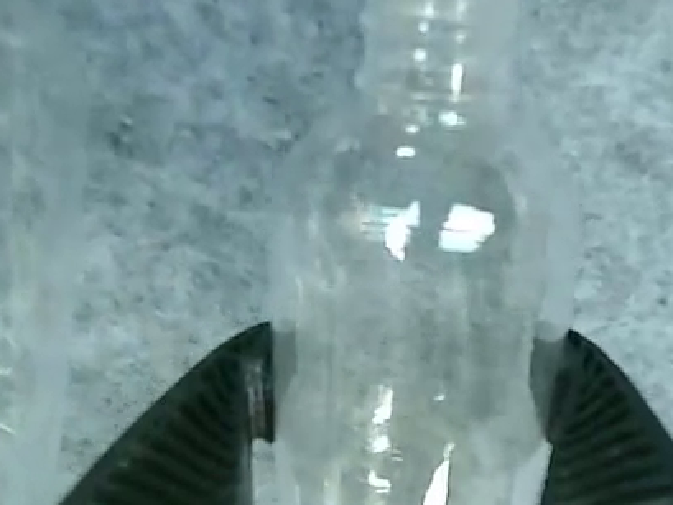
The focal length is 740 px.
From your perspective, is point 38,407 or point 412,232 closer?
point 412,232

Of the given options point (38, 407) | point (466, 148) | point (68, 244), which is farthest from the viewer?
point (38, 407)

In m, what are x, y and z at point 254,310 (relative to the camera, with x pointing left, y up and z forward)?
(0.014, -0.010, 0.134)

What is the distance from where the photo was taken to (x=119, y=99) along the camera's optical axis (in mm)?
117

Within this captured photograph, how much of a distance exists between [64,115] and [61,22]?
0.01 m

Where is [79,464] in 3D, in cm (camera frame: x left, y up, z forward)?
(5.2, -4.3, 16.0)

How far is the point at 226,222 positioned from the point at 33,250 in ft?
0.12

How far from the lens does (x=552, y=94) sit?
0.345ft

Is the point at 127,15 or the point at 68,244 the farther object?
the point at 68,244

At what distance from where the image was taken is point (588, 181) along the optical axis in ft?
0.36

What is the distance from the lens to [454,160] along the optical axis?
107 millimetres

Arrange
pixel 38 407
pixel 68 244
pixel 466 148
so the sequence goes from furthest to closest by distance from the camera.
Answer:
1. pixel 38 407
2. pixel 68 244
3. pixel 466 148

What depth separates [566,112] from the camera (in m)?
0.11

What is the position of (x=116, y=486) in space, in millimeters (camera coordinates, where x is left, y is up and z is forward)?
(25, -26, 89)

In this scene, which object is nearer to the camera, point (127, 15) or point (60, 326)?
point (127, 15)

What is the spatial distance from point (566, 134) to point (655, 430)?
0.142ft

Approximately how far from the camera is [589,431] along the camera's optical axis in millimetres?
97

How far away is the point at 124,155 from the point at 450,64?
55 mm

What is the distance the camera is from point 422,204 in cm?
11.0

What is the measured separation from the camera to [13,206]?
0.13 metres

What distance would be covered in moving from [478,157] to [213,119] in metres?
0.04

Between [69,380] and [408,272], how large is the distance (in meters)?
0.07

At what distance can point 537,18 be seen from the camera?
10.0 cm
